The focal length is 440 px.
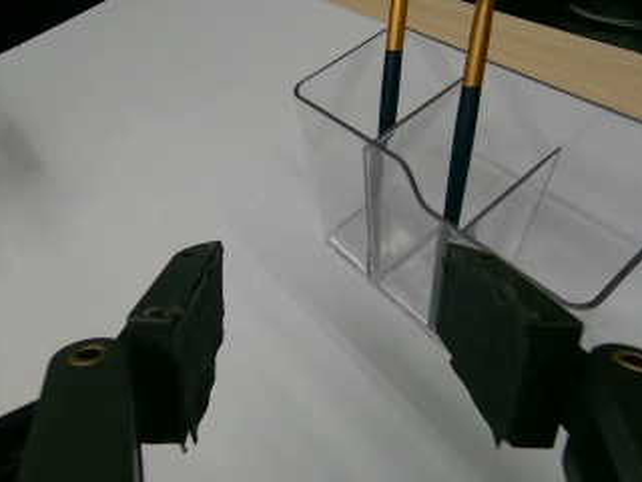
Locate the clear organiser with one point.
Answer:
(508, 191)

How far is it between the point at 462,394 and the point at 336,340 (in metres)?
0.061

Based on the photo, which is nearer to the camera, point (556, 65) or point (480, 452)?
point (480, 452)

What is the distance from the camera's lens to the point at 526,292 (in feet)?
0.255

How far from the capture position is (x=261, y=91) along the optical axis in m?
0.353

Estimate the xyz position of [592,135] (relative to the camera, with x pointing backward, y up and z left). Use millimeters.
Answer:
(-155, 36, -92)

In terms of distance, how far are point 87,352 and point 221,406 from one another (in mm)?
153

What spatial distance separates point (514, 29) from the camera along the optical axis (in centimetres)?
39.1

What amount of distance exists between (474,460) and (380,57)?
176mm

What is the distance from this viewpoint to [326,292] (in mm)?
235

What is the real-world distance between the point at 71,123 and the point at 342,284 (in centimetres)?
29.3

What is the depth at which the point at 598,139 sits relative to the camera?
154mm

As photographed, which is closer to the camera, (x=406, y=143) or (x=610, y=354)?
(x=610, y=354)

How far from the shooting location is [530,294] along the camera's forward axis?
0.252 ft

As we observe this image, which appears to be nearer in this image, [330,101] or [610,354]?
[610,354]

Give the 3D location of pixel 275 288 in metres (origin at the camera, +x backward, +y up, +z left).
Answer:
(-0.240, -0.026, 0.025)

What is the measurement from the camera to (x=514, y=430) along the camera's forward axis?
0.245 feet

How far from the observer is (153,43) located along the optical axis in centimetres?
43.0
